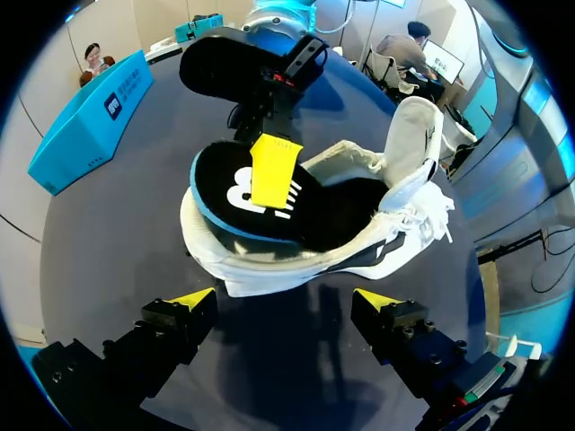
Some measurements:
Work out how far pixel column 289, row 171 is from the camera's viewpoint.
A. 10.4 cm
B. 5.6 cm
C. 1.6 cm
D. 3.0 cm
A. 10.4 cm
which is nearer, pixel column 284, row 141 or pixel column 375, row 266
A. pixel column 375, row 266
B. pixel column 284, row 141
B. pixel column 284, row 141
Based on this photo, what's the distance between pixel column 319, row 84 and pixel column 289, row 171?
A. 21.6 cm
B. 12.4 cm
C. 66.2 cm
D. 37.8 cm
D. 37.8 cm
